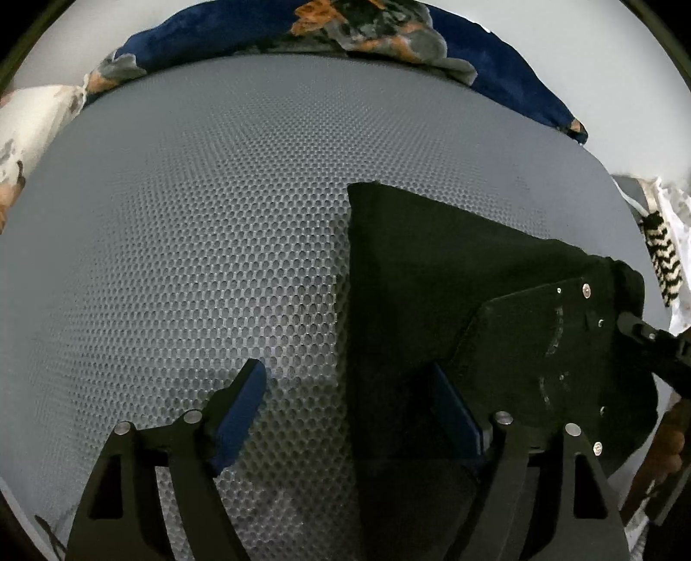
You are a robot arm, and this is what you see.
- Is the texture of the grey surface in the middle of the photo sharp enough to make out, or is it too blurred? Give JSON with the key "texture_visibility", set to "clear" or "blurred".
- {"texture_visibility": "clear"}
- Looking at this photo, what's the depth of pixel x=150, y=279 in cm? Round it.
- 11 cm
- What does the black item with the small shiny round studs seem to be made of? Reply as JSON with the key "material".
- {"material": "fabric"}
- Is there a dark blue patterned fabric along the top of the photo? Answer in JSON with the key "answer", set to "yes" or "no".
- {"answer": "yes"}
- Estimate the distance between the camera and the grey honeycomb mattress seen at x=194, y=215. Answer in cm. Round it.
- 13 cm
